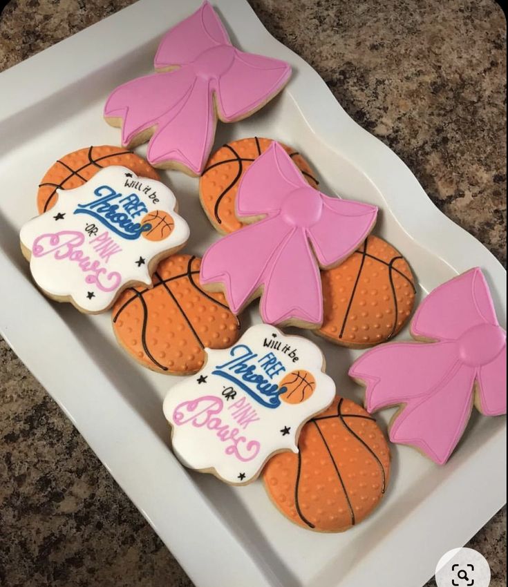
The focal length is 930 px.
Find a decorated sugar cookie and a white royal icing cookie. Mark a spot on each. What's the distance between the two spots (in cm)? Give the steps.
Decorated sugar cookie: at (283, 243), depth: about 51.7 cm
White royal icing cookie: at (248, 404), depth: about 49.2 cm
Offset in the image plane: about 8.8 cm
Depth offset = 51.7 - 49.2 = 2.5 cm
Straight-line distance = sqrt(offset in the image plane^2 + depth offset^2) = sqrt(8.8^2 + 2.5^2) = 9.1 cm
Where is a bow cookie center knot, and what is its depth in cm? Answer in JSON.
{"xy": [213, 62], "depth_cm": 54.3}
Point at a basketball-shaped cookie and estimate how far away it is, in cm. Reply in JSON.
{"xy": [332, 470], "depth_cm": 49.2}
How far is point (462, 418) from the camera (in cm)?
50.6
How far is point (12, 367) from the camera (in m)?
0.526
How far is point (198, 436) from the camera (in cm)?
48.6
